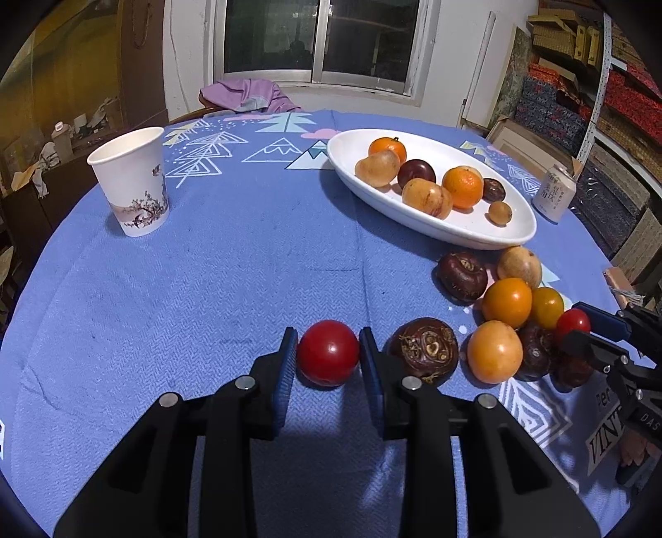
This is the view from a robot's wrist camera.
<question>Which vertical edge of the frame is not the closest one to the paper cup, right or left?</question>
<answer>right</answer>
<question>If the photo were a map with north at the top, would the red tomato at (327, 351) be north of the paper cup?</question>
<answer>no</answer>
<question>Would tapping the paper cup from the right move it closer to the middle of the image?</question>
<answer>no</answer>
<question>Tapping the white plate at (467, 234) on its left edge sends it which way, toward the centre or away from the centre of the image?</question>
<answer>away from the centre</answer>
